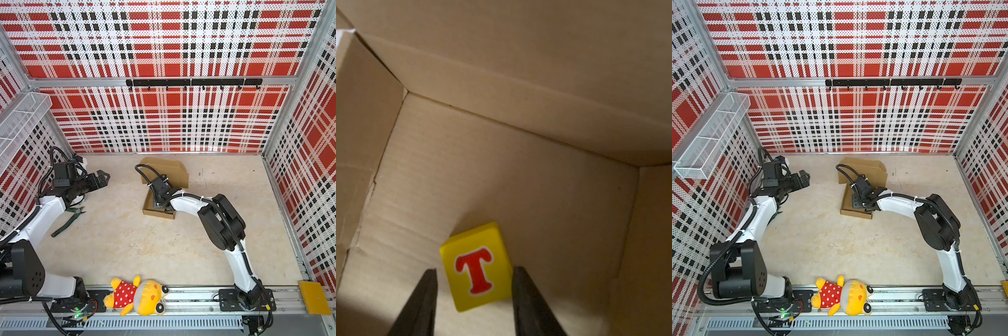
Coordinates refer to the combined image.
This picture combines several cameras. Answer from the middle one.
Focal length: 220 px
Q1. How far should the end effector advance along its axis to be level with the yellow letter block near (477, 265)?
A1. approx. 8 millimetres

